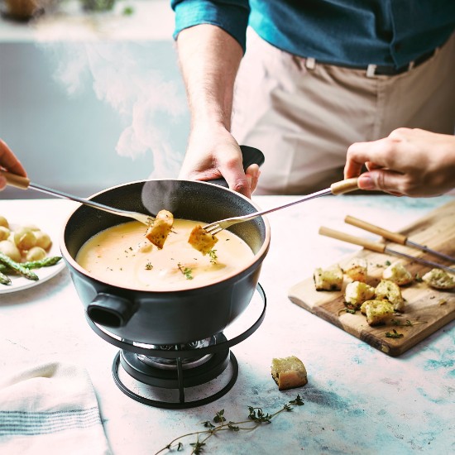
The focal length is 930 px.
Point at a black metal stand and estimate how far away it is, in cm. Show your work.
Location: (179, 372)
Endpoints: (112, 375), (261, 323)
Span in the image = √((261 - 112)² + (375 - 323)²) = 158 px
Physical span ≈ 16.4 cm
Depth = focal length · physical span / span in the image = 930 · 16.4 / 158 = 96.5 cm
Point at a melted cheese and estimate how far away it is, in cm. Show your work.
Location: (162, 264)
Endpoints: (76, 257), (251, 257)
Span in the image = 251 - 76 = 175 px
Physical span ≈ 18.4 cm
Depth = focal length · physical span / span in the image = 930 · 18.4 / 175 = 97.8 cm
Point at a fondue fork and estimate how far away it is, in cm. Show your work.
Location: (241, 218)
Endpoints: (205, 230), (356, 182)
Span in the image = √((356 - 205)² + (230 - 182)²) = 158 px
Physical span ≈ 15.7 cm
Depth = focal length · physical span / span in the image = 930 · 15.7 / 158 = 92.4 cm
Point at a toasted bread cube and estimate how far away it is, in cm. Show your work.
Location: (160, 228)
Endpoints: (154, 244), (168, 211)
Span in the image = √((168 - 154)² + (244 - 211)²) = 36 px
Physical span ≈ 3.7 cm
Depth = focal length · physical span / span in the image = 930 · 3.7 / 36 = 95.6 cm
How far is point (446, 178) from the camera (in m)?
0.94
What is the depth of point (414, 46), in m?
1.43
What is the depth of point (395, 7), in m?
1.35
